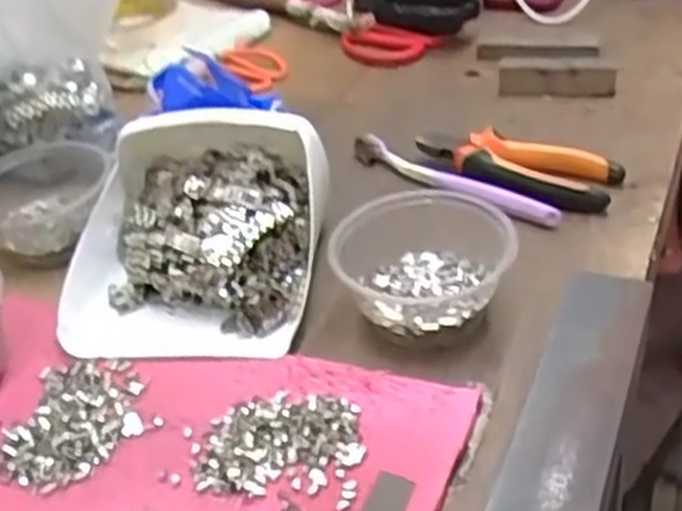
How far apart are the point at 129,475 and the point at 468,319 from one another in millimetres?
202

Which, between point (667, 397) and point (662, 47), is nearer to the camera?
point (662, 47)

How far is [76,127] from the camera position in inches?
27.09

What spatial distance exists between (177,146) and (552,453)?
1.099 feet

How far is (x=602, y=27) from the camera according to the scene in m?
0.821

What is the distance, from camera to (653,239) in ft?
1.838

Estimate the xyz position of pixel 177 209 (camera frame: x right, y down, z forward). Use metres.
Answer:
(-0.105, -0.029, 0.558)

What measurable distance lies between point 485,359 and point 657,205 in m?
0.186

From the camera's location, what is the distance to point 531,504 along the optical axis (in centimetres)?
40.6

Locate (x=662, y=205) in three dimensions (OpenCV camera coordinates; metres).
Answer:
(0.216, -0.034, 0.581)

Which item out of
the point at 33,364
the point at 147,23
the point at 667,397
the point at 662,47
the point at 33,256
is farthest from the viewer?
the point at 667,397

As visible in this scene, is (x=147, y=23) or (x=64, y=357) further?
(x=147, y=23)

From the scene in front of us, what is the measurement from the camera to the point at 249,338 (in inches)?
20.21

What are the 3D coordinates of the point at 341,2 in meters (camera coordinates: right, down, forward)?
(0.000, -0.281, 0.964)

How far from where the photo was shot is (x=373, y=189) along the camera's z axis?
0.668 meters

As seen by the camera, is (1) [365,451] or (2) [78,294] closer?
(1) [365,451]

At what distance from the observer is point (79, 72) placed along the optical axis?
0.700 m

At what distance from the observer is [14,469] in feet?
1.479

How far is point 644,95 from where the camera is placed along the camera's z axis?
2.357 ft

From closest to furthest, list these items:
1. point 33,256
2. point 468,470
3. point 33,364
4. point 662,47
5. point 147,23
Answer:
point 468,470
point 33,364
point 33,256
point 662,47
point 147,23

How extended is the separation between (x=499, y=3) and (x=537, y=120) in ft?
0.687

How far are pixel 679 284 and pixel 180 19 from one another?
0.884 meters

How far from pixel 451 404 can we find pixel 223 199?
0.645ft
